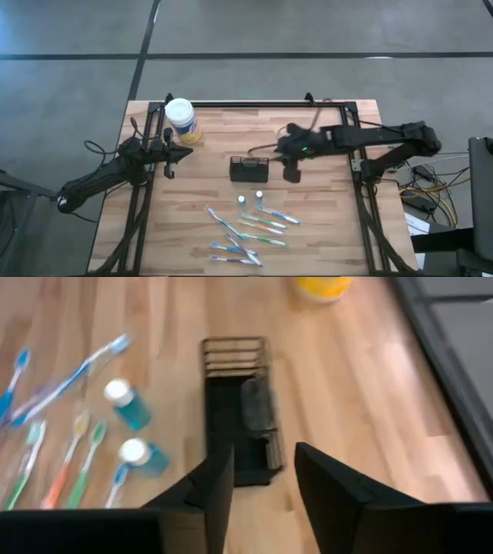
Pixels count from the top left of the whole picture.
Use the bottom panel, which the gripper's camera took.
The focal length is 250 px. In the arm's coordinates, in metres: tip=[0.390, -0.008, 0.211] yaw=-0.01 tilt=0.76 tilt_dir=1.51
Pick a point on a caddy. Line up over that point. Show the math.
Caddy: pixel (237, 405)
Going straight down, the gripper lands at: (246, 497)
Offset right in the picture ≈ -0.013 m
Offset up in the picture ≈ 0.124 m
Picture right, in the arm's axes = (cos(yaw), sin(yaw)) = (cos(-0.01), sin(-0.01)) = (1.000, -0.010)
Picture up, in the arm's axes = (-sin(yaw), cos(yaw)) = (0.010, 1.000)
Move = offset right × picture right + offset up × picture up = -0.013 × (1.000, -0.010) + 0.124 × (0.010, 1.000) = (-0.012, 0.124) m
Goal = tip + move = (0.390, -0.008) + (-0.012, 0.124) = (0.378, 0.116) m
Distance to move = √((-0.012)² + 0.124²) = 0.125 m
Lined up before the move (within 0.02 m)? 0.125 ≥ 0.02, so no
